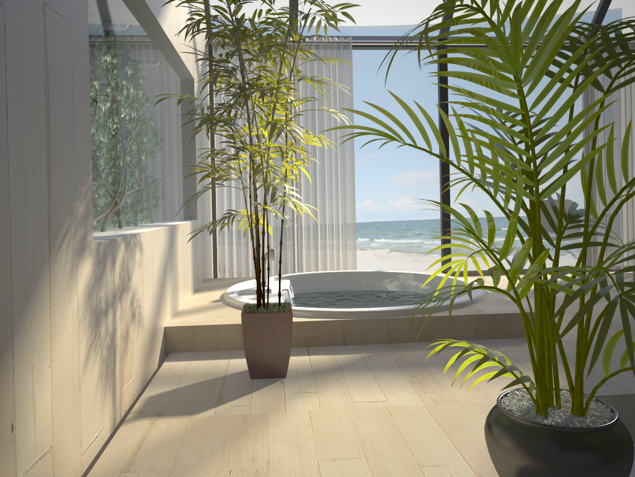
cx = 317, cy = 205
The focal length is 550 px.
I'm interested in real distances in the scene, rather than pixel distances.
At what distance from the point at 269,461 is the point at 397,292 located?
8.73ft

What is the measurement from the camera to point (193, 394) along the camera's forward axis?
201 centimetres

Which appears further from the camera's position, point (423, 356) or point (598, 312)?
point (598, 312)

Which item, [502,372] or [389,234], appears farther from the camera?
[389,234]

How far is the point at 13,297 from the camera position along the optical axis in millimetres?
1094

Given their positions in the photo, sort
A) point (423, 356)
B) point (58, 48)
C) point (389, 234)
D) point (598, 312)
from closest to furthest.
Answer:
point (58, 48)
point (423, 356)
point (598, 312)
point (389, 234)

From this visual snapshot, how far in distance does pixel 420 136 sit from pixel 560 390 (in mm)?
14267

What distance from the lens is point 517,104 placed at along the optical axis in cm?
1484

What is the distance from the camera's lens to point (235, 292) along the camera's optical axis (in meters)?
3.36

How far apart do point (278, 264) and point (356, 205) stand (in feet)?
35.0

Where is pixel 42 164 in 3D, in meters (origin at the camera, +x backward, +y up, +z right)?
(-1.24, 0.09, -0.62)

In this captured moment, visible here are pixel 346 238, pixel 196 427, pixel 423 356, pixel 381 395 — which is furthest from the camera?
pixel 346 238

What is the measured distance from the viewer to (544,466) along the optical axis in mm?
1080

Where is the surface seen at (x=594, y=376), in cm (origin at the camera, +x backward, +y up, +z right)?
(-211, -66, 107)

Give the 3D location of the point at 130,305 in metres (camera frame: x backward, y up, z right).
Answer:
(-1.98, -0.36, -0.67)

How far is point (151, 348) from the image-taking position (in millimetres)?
2301

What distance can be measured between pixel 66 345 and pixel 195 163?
2.52 metres

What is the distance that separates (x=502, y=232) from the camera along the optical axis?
14.9m

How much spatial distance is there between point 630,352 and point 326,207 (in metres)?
3.89

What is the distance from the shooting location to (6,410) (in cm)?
105

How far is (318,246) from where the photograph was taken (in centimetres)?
469

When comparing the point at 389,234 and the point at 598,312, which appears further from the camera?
the point at 389,234

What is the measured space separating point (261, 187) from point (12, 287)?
3594mm
